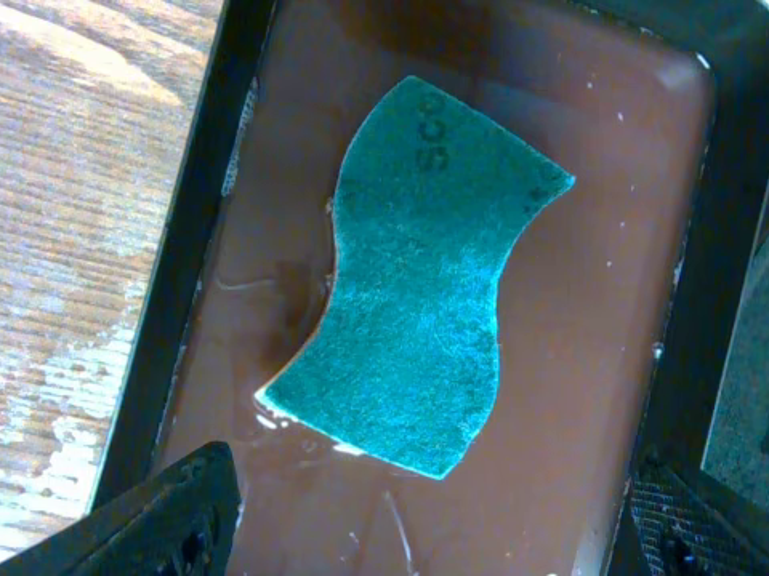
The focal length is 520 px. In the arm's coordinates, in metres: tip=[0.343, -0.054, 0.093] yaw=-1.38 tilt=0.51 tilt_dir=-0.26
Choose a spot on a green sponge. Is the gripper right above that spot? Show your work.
Green sponge: pixel (449, 184)
Spot straight below the gripper: (379, 394)
Offset right in the image ≈ 0.021 m
Offset up in the image ≈ 0.066 m
Image right, in the arm's axes = (cos(yaw), sin(yaw)) = (cos(-1.38), sin(-1.38)) = (0.190, -0.982)
Image up, in the arm's axes = (-sin(yaw), cos(yaw)) = (0.982, 0.190)
Move = offset right × image right + offset up × image up = 0.021 × (0.190, -0.982) + 0.066 × (0.982, 0.190) = (0.069, -0.008) m
Target = tip + move = (0.343, -0.054) + (0.069, -0.008) = (0.412, -0.062) m
Distance to move = √(0.069² + (-0.008)²) = 0.069 m
Lined up (within 0.02 m)? 0.069 ≥ 0.02, so no
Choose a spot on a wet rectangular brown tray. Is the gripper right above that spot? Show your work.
Wet rectangular brown tray: pixel (665, 149)
Spot straight below the gripper: (379, 394)
Offset right in the image ≈ 0.115 m
Offset up in the image ≈ 0.091 m
Image right, in the arm's axes = (cos(yaw), sin(yaw)) = (cos(-1.38), sin(-1.38)) = (0.190, -0.982)
Image up, in the arm's axes = (-sin(yaw), cos(yaw)) = (0.982, 0.190)
Move = offset right × image right + offset up × image up = 0.115 × (0.190, -0.982) + 0.091 × (0.982, 0.190) = (0.111, -0.096) m
Target = tip + move = (0.343, -0.054) + (0.111, -0.096) = (0.454, -0.150) m
Distance to move = √(0.111² + (-0.096)²) = 0.147 m
Lined up (within 0.02 m)? 0.147 ≥ 0.02, so no
